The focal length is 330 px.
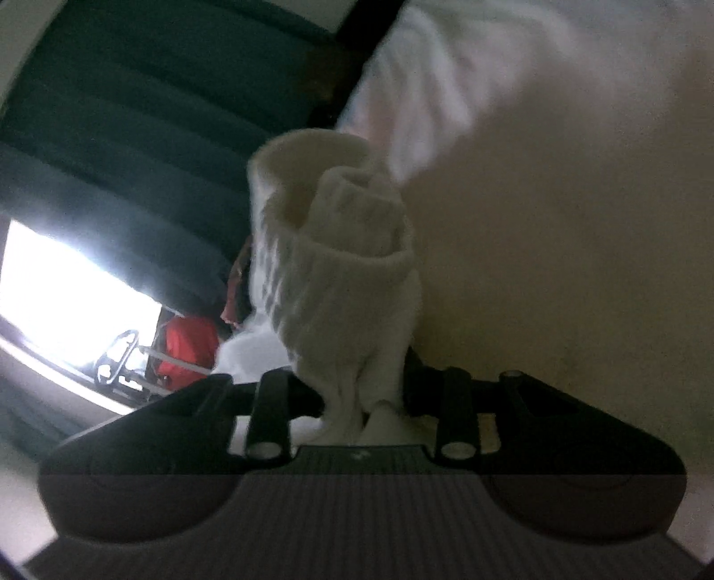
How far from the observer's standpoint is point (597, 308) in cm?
9.7

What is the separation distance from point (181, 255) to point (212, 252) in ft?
0.488

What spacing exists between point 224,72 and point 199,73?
0.393 feet

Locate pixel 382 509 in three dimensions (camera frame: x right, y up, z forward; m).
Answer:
(0.003, -0.036, 0.043)

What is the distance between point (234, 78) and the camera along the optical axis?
4.032ft

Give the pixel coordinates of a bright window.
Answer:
(67, 284)

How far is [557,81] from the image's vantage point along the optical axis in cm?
13.4

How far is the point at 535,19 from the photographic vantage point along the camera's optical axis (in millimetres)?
155

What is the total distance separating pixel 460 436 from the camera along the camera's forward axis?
0.062 metres

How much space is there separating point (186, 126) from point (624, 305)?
1.593 metres

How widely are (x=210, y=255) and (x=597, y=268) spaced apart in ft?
4.899

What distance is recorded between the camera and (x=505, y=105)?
169mm

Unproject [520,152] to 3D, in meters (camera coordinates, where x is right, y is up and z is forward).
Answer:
(0.083, 0.068, 0.152)

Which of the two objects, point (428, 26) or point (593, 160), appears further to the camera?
point (428, 26)

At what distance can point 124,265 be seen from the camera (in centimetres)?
125.1

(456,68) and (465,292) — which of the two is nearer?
(465,292)

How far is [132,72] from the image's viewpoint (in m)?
1.046

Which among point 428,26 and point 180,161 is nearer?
point 428,26
